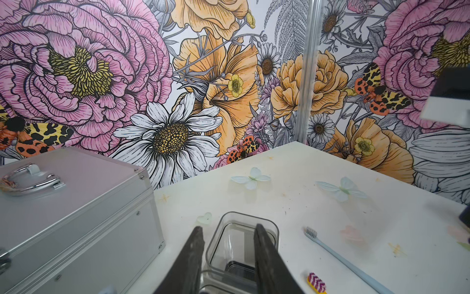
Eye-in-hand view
Q: How far forward is the silver case @ (x=82, y=236), measured from the fingertips along where the gripper points? Answer in inches. Format: JSON
A: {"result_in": 2.4}
Q: To aim at the silver case @ (x=82, y=236), where should the TCP go, across and up or down? Answer in inches. Format: JSON Positive means left and up.
A: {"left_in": 6.6, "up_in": -3.4}
Q: Operator question: is the grey toothbrush @ (x=311, y=233) on the right of the gripper? Format: JSON
A: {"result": true}
Q: Question for the scene: gripper goes 3 inches ahead in its facing direction — is the grey toothbrush @ (x=311, y=233) still beyond it? Format: JSON
A: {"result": true}
